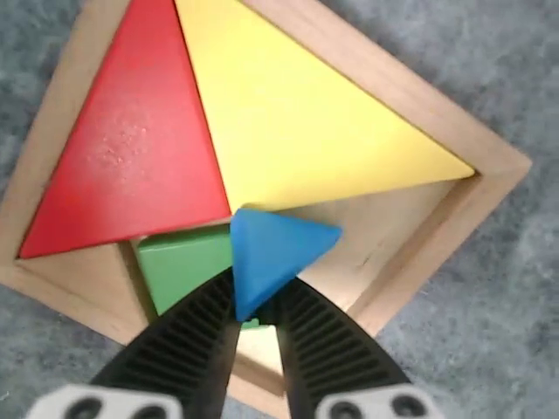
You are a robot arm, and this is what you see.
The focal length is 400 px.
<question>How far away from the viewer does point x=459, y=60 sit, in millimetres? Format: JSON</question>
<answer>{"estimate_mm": 112}</answer>
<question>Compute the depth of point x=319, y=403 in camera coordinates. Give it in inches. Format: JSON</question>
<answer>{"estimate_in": 3.0}</answer>
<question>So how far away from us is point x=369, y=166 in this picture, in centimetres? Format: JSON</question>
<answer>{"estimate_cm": 11.7}</answer>
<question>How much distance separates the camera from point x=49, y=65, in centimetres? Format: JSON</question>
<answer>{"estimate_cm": 12.0}</answer>
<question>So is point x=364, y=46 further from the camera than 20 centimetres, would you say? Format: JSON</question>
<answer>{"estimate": false}</answer>
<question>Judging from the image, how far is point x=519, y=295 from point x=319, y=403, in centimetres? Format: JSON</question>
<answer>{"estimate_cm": 9.7}</answer>
